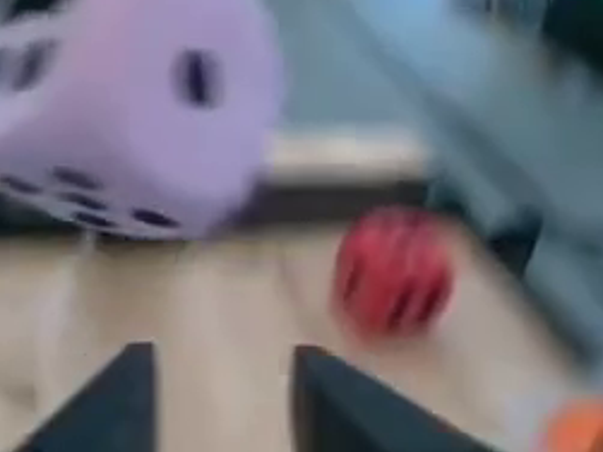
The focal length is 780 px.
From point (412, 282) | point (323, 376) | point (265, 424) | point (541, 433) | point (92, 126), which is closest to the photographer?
point (323, 376)

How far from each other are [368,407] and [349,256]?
64.0 cm

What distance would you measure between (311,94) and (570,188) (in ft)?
3.177

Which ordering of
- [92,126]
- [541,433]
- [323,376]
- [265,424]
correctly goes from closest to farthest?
[323,376]
[92,126]
[541,433]
[265,424]

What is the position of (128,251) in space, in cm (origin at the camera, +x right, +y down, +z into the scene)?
(-17.1, 2.5, 75.1)

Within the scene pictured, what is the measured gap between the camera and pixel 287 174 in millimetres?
902

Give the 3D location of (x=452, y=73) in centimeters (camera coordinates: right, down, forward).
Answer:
(61.7, -64.7, 350.2)

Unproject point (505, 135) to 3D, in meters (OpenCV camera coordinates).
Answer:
(0.739, -0.335, 3.110)

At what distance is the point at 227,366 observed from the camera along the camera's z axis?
2.155 ft

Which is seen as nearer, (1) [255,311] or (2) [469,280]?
(1) [255,311]

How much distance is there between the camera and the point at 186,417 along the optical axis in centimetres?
60.3

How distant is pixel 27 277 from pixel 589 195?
8.246 feet

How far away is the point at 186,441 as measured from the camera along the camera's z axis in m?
0.584

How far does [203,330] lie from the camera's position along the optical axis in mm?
685

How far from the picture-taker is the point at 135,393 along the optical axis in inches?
3.38

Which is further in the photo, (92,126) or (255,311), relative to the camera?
(255,311)

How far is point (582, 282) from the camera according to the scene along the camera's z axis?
2434 millimetres

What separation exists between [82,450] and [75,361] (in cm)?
58.1

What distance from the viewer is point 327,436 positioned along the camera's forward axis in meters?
0.091

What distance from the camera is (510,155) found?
2.993m

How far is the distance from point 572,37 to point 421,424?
13.497 ft

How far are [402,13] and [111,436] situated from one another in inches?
160.44

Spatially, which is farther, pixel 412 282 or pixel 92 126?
pixel 412 282
